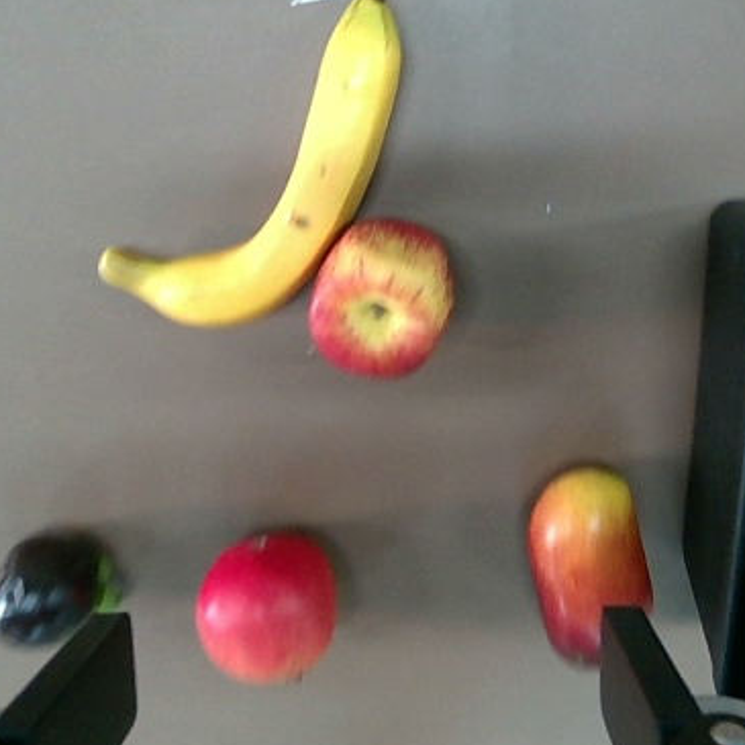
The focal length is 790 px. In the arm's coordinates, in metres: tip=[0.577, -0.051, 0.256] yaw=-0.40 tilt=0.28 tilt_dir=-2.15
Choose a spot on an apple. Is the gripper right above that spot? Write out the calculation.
Apple: pixel (380, 299)
Where the gripper would land: (420, 306)
Error right in the image: about -0.019 m
Error up in the image: about 0.003 m
Image right, in the arm's axes = (cos(yaw), sin(yaw)) = (cos(-0.40), sin(-0.40)) = (0.921, -0.389)
Image up, in the arm's axes = (-sin(yaw), cos(yaw)) = (0.389, 0.921)
Move = error right * image right + error up * image up = -0.019 * (0.921, -0.389) + 0.003 * (0.389, 0.921) = (-0.016, 0.010) m
Goal = tip + move = (0.577, -0.051) + (-0.016, 0.010) = (0.561, -0.041) m
Length of the move = sqrt((-0.016)^2 + 0.010^2) = 0.019 m
Lined up (within 0.02 m)? 0.019 < 0.02, so yes
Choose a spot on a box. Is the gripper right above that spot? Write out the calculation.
Box: pixel (721, 403)
Where the gripper would land: (420, 306)
Error right in the image: about 0.141 m
Error up in the image: about -0.052 m
Image right, in the arm's axes = (cos(yaw), sin(yaw)) = (cos(-0.40), sin(-0.40)) = (0.921, -0.389)
Image up, in the arm's axes = (-sin(yaw), cos(yaw)) = (0.389, 0.921)
Move = error right * image right + error up * image up = 0.141 * (0.921, -0.389) + (-0.052) * (0.389, 0.921) = (0.110, -0.103) m
Goal = tip + move = (0.577, -0.051) + (0.110, -0.103) = (0.687, -0.154) m
Length of the move = sqrt(0.110^2 + (-0.103)^2) = 0.151 m
Lined up (within 0.02 m)? 0.151 >= 0.02, so no
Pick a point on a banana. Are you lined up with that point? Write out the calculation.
Banana: pixel (323, 180)
Where the gripper would land: (420, 306)
Error right in the image: about -0.046 m
Error up in the image: about 0.051 m
Image right, in the arm's axes = (cos(yaw), sin(yaw)) = (cos(-0.40), sin(-0.40)) = (0.921, -0.389)
Image up, in the arm's axes = (-sin(yaw), cos(yaw)) = (0.389, 0.921)
Move = error right * image right + error up * image up = -0.046 * (0.921, -0.389) + 0.051 * (0.389, 0.921) = (-0.023, 0.065) m
Goal = tip + move = (0.577, -0.051) + (-0.023, 0.065) = (0.554, 0.014) m
Length of the move = sqrt((-0.023)^2 + 0.065^2) = 0.069 m
Lined up (within 0.02 m)? 0.069 >= 0.02, so no
